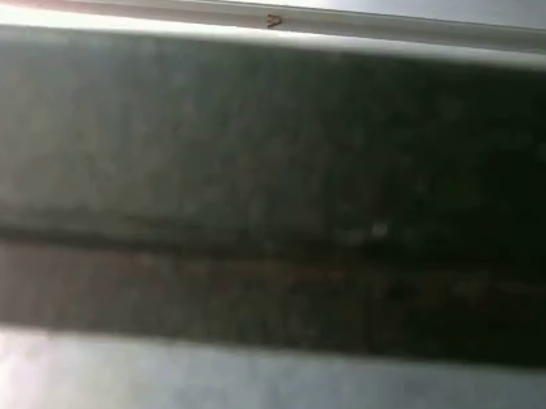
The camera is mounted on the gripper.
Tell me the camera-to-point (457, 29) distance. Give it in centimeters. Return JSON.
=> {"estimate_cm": 19.7}
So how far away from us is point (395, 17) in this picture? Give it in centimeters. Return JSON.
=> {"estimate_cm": 19.8}
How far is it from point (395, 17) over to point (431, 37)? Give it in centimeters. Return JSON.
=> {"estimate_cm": 1.6}
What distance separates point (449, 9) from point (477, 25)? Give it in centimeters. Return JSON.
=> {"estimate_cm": 1.2}
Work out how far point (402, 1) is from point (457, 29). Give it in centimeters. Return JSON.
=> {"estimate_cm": 2.4}
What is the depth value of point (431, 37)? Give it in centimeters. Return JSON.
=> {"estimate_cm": 19.8}
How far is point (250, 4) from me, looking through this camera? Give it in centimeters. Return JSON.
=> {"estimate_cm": 20.0}
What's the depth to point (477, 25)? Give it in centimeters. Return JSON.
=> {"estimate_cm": 19.6}
